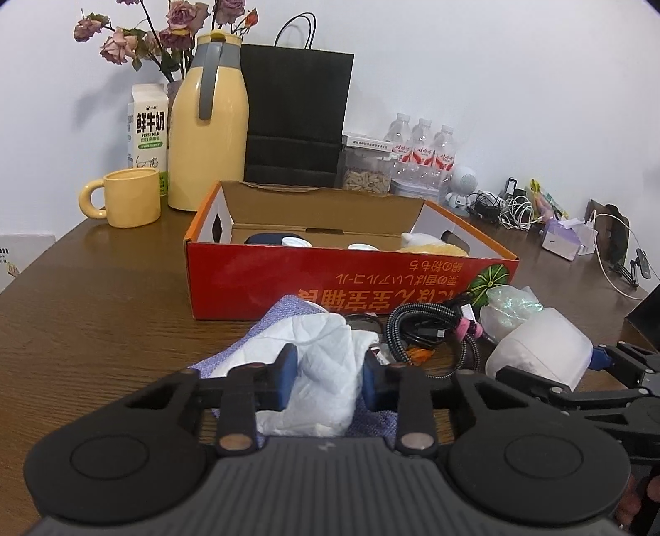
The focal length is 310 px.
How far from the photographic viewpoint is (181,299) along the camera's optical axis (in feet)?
0.873

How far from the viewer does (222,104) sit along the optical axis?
1.369ft

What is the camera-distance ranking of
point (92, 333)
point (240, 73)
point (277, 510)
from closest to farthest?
1. point (277, 510)
2. point (92, 333)
3. point (240, 73)

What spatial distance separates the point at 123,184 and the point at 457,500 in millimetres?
481

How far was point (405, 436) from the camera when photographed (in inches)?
2.40

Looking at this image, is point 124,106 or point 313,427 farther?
point 124,106

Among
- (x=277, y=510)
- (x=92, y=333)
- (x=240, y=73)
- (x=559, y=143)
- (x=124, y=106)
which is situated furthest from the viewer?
(x=559, y=143)

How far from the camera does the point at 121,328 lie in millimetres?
214

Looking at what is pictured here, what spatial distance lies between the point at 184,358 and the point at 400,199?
39.0 cm

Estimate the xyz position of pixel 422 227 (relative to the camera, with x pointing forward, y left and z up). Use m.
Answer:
(0.480, -0.149, 0.066)

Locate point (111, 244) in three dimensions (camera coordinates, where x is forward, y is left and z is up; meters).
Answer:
(0.342, 0.294, 0.033)

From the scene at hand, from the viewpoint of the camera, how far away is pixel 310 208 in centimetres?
45.0

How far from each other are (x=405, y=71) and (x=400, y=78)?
0.025 m

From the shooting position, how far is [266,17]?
53.7cm

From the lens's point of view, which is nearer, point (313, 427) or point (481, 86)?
point (313, 427)

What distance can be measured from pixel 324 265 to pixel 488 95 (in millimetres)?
808

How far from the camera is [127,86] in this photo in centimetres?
54.3

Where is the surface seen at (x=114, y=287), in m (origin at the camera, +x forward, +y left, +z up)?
(0.260, 0.218, -0.019)

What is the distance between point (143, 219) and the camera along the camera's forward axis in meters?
0.406

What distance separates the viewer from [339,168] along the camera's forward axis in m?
0.654

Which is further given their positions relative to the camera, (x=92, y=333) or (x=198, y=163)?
(x=198, y=163)

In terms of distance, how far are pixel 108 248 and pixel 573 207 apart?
4.532ft

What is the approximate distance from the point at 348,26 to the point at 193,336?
0.741m
